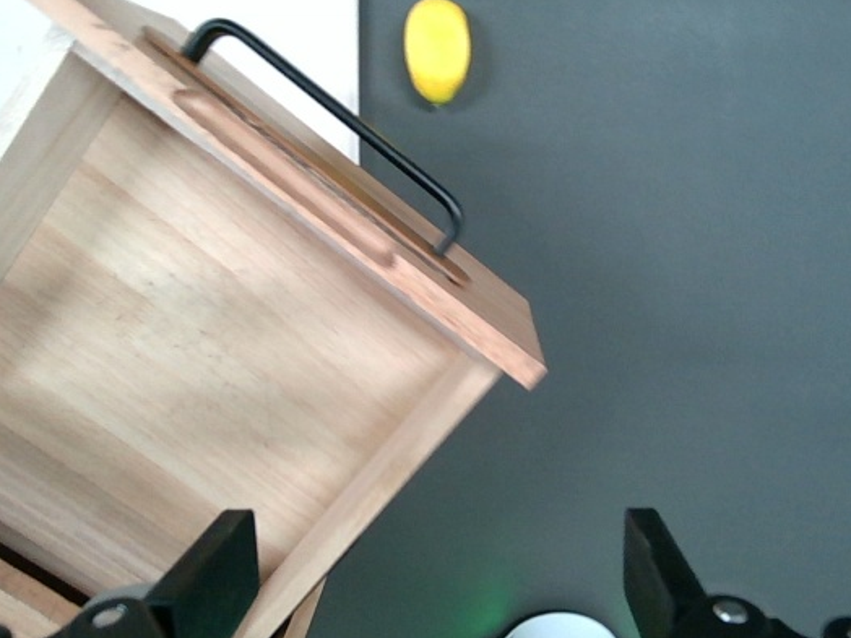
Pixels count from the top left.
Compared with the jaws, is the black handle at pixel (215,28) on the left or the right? left
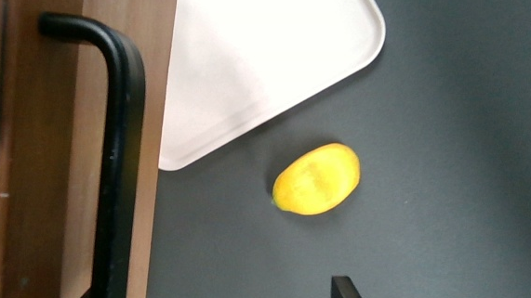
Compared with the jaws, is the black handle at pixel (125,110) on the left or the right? left
